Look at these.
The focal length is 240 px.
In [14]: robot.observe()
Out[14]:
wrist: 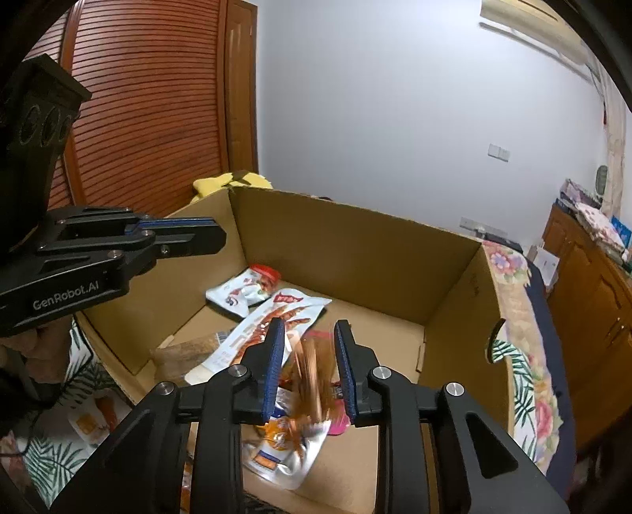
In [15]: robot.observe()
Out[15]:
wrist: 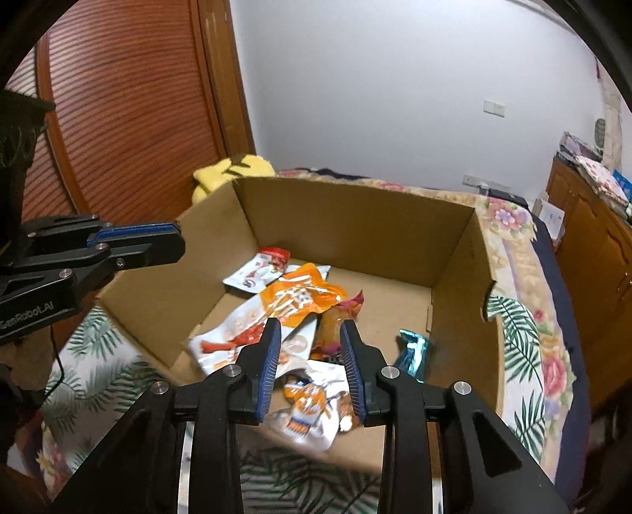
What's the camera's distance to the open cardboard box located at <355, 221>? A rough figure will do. approx. 27 centimeters
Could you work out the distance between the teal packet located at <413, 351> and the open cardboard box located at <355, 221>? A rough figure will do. approx. 16 centimeters
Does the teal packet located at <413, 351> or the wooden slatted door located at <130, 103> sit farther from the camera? the wooden slatted door
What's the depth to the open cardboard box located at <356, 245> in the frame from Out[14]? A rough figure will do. approx. 26 centimeters
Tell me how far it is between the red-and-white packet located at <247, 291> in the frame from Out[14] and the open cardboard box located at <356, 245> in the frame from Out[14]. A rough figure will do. approx. 14 centimeters
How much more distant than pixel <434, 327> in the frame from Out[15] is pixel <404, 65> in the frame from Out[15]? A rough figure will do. approx. 90 centimeters
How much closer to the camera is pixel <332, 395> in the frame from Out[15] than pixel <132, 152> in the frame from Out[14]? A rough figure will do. 39 centimeters
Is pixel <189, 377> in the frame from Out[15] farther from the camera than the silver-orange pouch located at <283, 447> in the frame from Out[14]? yes
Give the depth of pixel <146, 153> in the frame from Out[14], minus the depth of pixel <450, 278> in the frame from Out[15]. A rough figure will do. 42 centimeters
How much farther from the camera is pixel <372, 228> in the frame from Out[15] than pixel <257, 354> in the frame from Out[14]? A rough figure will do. 18 centimeters
